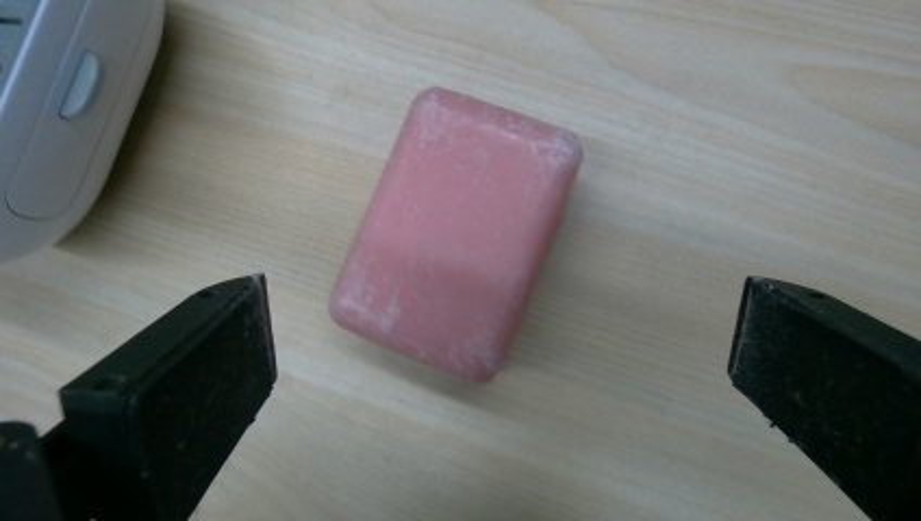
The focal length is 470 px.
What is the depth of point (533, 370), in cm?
15.3
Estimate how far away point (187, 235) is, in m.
0.173
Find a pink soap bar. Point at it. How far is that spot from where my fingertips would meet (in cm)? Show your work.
Where the fingertips would meet: at (497, 287), depth ~ 11.2 cm
Pink soap bar: at (457, 233), depth ~ 13.1 cm
Ahead = object depth - fingertip depth = 13.1 - 11.2 = 1.9 cm
Right of the fingertips ~ -1.0 cm
Down from the fingertips ~ -1.4 cm
Distance = sqrt(ahead**2 + right**2 + down**2) = sqrt(1.9**2 + (-1.0)**2 + (-1.4)**2) = 2.6 cm
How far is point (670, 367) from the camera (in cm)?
14.8
